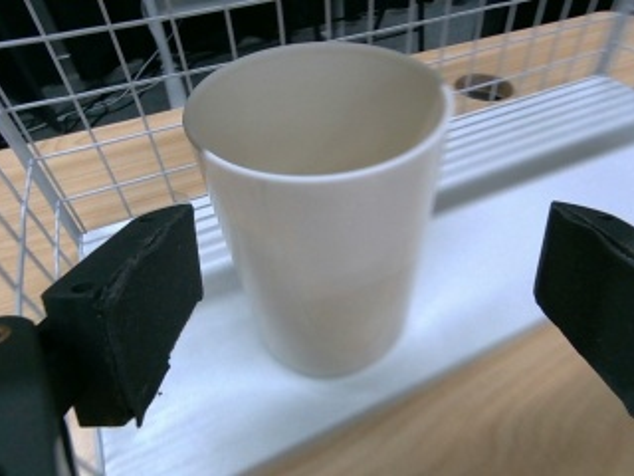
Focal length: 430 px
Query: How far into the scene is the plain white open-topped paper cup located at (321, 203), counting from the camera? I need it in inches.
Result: approx. 4.0 in
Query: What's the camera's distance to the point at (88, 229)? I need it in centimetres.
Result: approx. 25.5 cm
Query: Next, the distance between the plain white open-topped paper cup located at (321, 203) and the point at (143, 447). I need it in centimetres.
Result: approx. 11.8 cm
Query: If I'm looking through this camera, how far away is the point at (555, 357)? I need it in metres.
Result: approx. 0.184 m
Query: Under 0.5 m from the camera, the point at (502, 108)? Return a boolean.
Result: true
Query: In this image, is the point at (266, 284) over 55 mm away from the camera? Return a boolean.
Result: true
